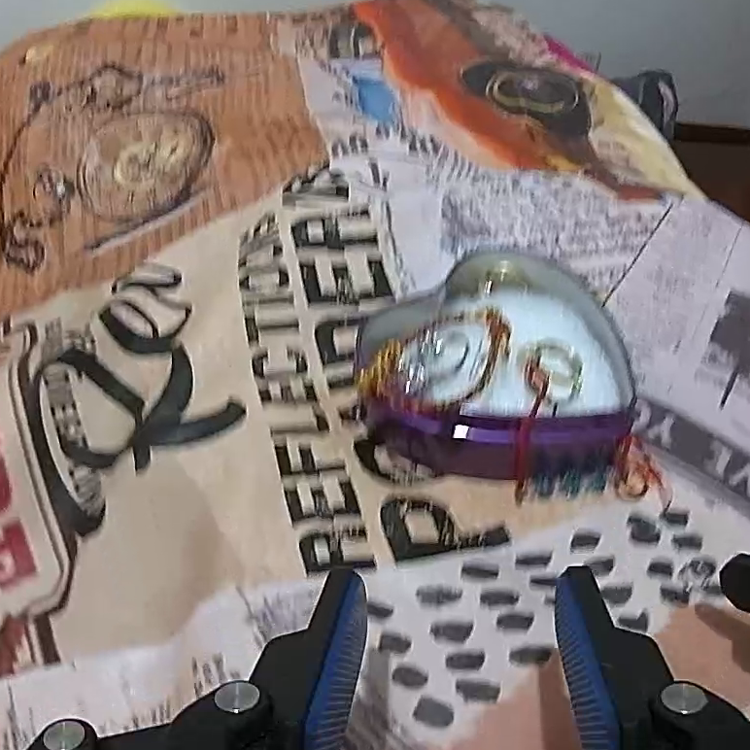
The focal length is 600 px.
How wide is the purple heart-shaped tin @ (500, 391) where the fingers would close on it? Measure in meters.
Around 0.094m across.
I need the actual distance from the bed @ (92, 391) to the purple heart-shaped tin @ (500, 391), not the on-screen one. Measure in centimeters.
~18.2cm
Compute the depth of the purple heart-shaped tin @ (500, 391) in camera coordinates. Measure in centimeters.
20.0cm.
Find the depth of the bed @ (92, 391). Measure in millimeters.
Roughly 232mm from the viewpoint.
